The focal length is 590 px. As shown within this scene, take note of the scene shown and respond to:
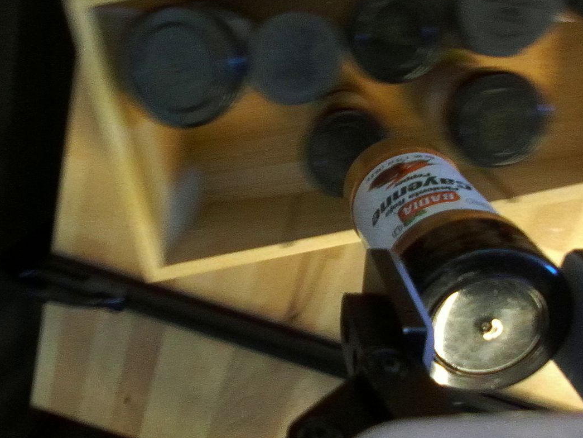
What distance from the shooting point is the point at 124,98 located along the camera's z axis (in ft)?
0.98

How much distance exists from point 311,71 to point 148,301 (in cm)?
24.0

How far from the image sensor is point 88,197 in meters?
0.43

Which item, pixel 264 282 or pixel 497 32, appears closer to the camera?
pixel 497 32

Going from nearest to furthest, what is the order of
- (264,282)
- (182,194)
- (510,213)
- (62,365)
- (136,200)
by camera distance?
(136,200) → (182,194) → (510,213) → (264,282) → (62,365)

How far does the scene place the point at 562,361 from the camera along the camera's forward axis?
15.8 cm

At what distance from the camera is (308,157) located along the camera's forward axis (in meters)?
0.29

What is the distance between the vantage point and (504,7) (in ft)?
0.85

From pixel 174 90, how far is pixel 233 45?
34mm

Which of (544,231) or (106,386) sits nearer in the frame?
(544,231)

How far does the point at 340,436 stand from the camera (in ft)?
0.33

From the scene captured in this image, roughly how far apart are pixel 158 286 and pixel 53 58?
33.7cm

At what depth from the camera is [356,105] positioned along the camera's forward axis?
303 millimetres

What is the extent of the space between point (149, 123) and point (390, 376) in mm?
254

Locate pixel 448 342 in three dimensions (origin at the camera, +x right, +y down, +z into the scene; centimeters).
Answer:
(4.0, 3.2, 15.5)

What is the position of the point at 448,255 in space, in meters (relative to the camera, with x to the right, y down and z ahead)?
(0.040, 0.009, 0.155)

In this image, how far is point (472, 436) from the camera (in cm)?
7.9
